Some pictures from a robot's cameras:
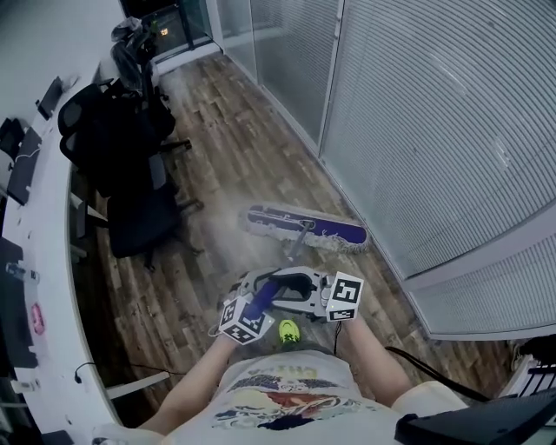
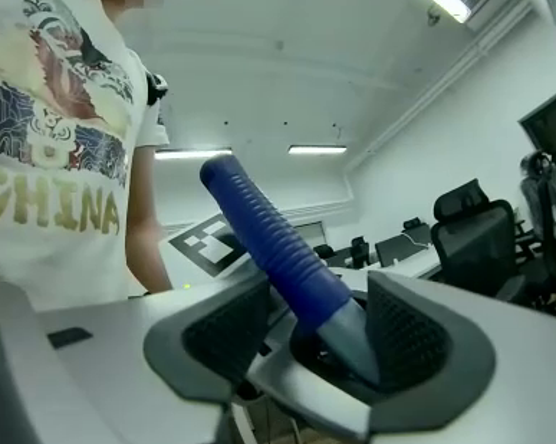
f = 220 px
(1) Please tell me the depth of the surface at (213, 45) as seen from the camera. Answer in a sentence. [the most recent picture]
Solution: It's roughly 2.10 m from the lens.
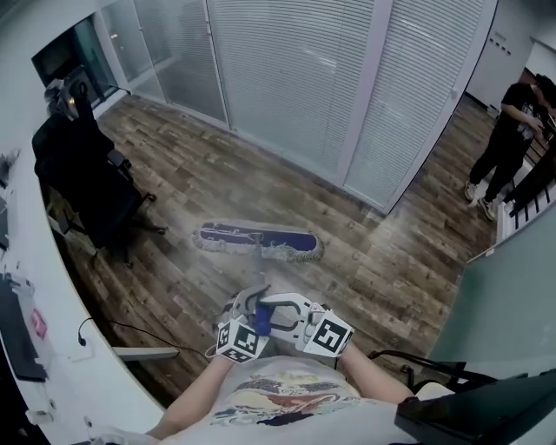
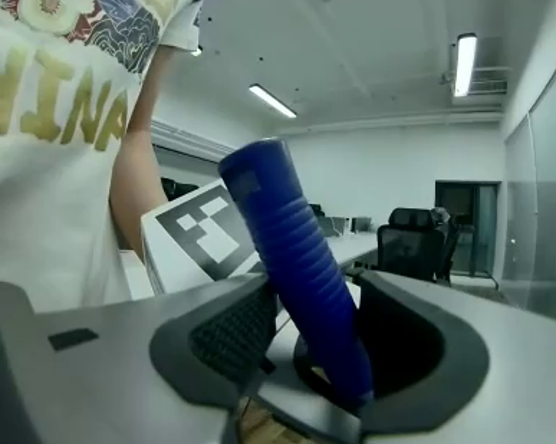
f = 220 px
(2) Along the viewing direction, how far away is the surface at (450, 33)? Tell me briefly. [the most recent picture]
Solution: 1.68 m or so.
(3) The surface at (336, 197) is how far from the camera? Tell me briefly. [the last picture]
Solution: Roughly 4.57 m from the viewpoint.
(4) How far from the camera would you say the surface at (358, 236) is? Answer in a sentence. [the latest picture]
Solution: It's roughly 2.97 m from the lens.
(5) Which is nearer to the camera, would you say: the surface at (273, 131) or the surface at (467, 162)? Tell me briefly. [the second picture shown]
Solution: The surface at (467, 162), it seems.
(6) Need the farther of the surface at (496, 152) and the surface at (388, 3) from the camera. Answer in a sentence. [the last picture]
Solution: The surface at (496, 152) sits farther back.
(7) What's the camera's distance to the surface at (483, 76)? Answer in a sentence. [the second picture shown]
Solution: The camera is 1.85 m from the surface at (483, 76).
